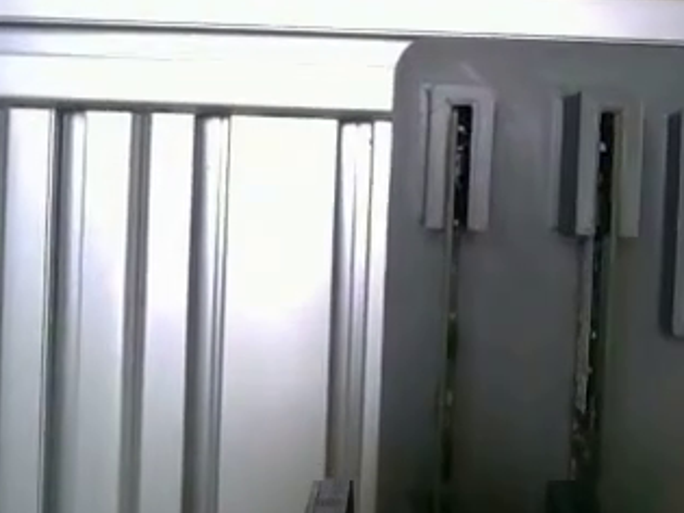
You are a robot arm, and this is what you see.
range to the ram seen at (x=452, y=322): 23 centimetres
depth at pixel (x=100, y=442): 25 centimetres
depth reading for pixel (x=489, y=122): 20 centimetres
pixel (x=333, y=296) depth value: 24 centimetres
